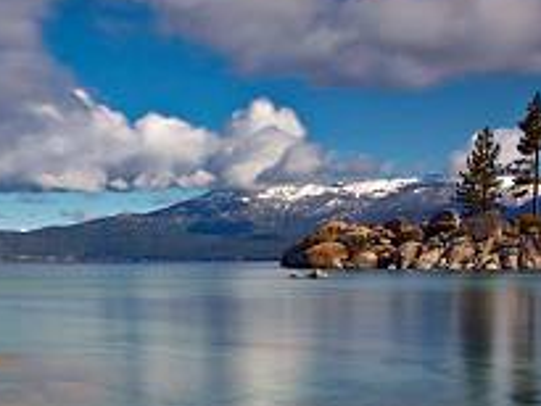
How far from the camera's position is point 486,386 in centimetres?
1686

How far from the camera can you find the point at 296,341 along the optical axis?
25451mm

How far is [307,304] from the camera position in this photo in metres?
44.4

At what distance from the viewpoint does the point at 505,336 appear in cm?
2732

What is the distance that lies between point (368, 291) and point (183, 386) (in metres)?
42.5

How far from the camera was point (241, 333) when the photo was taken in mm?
28122

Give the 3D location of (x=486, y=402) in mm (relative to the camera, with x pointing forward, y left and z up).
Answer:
(14951, -3338, -3188)

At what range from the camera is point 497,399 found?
15245 millimetres

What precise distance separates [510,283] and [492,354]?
155ft

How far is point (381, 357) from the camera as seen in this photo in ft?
71.6

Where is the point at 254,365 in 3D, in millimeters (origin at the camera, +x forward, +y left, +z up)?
(19568, 397, -3574)

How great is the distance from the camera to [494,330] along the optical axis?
2910cm

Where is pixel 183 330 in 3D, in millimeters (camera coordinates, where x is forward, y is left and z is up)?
(29120, 2919, -4261)

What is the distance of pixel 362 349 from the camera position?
929 inches
